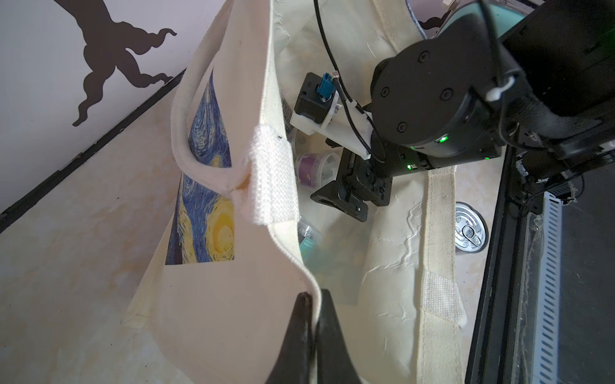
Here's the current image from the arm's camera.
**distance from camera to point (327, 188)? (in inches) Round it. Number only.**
10

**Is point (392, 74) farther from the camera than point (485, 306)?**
no

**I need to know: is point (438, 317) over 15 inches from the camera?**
no

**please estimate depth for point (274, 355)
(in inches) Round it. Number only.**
4

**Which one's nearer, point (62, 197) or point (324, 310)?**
point (324, 310)

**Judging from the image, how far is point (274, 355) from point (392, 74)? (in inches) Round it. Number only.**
6

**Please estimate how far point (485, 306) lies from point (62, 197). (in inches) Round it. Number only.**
28

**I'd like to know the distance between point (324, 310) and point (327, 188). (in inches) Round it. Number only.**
7

